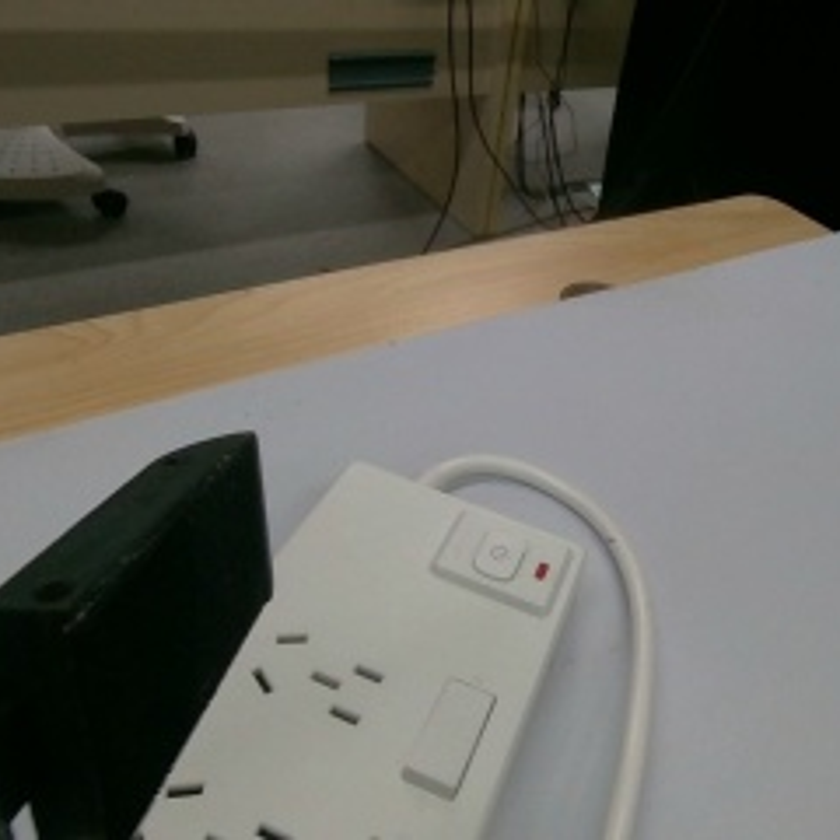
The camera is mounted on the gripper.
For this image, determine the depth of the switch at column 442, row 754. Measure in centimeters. Approx. 18.6 cm
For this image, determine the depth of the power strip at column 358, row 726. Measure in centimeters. Approx. 18.9 cm
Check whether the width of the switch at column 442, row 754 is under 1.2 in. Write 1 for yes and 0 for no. 1
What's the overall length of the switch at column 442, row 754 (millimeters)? Approx. 28 mm
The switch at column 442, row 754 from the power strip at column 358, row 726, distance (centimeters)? Approx. 2.2 cm
